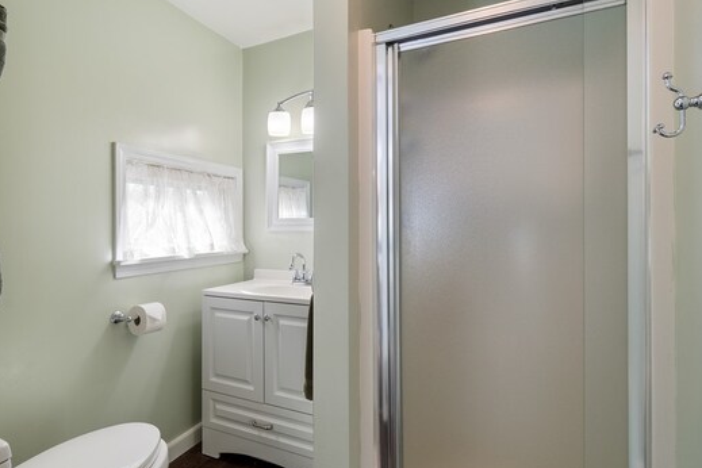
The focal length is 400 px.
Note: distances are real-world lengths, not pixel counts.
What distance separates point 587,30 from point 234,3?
1690 millimetres

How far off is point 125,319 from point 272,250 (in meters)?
0.92

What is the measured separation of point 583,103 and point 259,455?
1.99 m

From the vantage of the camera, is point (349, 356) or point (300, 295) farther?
point (300, 295)

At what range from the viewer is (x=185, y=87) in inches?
82.8

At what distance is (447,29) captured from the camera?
1236 millimetres

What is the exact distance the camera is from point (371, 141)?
129 cm

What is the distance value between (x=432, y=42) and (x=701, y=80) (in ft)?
2.27

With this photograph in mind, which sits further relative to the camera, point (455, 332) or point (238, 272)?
point (238, 272)

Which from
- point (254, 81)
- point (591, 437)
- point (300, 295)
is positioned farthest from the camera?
point (254, 81)

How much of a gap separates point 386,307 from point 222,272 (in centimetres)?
141

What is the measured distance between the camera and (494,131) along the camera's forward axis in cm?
124

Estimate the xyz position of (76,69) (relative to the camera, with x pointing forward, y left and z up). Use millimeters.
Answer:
(1563, 1149, 688)

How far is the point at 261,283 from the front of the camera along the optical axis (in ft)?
7.81

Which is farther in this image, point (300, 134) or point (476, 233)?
point (300, 134)

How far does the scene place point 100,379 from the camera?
170cm

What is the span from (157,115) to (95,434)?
4.72 ft

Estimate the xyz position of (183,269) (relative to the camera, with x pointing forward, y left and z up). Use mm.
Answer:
(2105, 915, -194)

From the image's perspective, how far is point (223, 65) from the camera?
238cm

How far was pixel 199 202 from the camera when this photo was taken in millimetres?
2177

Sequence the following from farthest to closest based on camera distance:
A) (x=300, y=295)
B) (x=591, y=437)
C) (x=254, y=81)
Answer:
(x=254, y=81) > (x=300, y=295) > (x=591, y=437)

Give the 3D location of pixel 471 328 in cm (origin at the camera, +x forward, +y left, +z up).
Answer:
(130, -38, -30)

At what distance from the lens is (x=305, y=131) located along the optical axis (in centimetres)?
227
